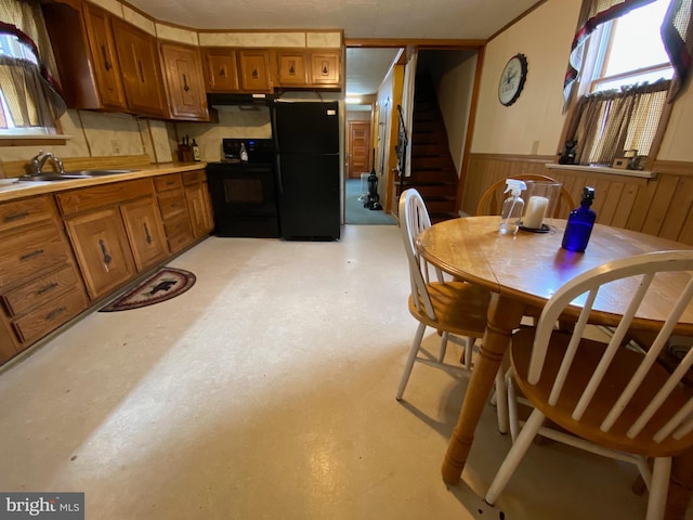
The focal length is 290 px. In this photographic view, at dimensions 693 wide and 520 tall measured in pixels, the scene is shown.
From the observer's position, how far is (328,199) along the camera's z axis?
10.9ft

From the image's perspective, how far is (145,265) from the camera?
2443 millimetres

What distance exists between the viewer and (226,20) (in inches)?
116

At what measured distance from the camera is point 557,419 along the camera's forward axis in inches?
29.3

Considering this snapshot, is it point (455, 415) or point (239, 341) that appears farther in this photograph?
point (239, 341)

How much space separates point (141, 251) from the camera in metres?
2.40

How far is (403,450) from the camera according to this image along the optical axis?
113cm

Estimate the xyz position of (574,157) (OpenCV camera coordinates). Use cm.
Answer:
(180, -81, 227)

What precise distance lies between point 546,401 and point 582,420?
0.26ft

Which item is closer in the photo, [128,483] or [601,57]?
[128,483]

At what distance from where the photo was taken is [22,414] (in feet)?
4.14

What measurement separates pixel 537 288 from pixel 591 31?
8.17ft

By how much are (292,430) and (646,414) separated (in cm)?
112

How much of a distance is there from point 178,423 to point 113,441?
23 cm

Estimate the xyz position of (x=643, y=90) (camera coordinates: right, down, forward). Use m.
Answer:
(1.84, -1.05, 1.78)

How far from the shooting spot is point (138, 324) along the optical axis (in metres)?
1.89

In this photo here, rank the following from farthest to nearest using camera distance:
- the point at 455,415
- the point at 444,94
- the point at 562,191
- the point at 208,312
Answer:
the point at 444,94
the point at 208,312
the point at 562,191
the point at 455,415

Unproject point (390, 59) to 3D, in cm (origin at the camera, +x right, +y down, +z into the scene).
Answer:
(71, -326, 468)

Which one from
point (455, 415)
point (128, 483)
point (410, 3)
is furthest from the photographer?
point (410, 3)

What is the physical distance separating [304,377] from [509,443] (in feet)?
3.06

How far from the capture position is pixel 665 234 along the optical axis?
1.68m

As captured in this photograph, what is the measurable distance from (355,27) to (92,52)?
2.45m
